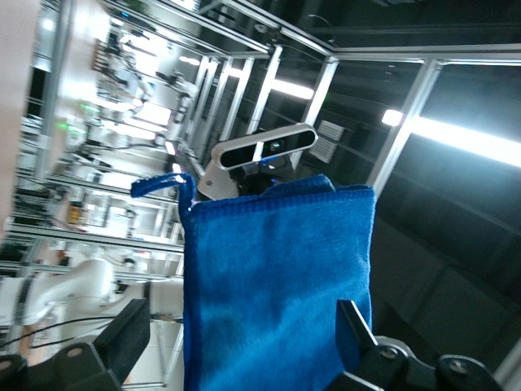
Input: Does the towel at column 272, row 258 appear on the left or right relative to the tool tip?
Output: right
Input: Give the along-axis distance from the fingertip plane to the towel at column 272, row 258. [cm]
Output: 1.8 cm
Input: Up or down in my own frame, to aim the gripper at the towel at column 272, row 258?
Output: up
